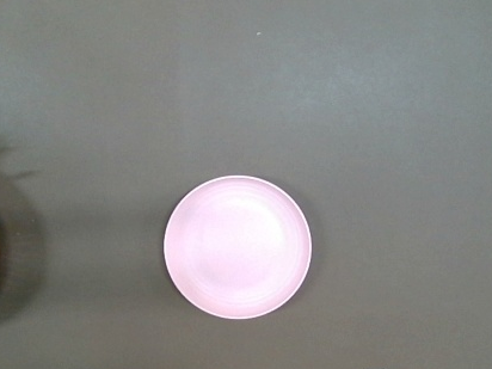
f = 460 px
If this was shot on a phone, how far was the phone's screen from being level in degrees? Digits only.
6
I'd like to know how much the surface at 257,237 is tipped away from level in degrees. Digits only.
1
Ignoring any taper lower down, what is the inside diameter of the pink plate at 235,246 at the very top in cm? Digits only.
18.0
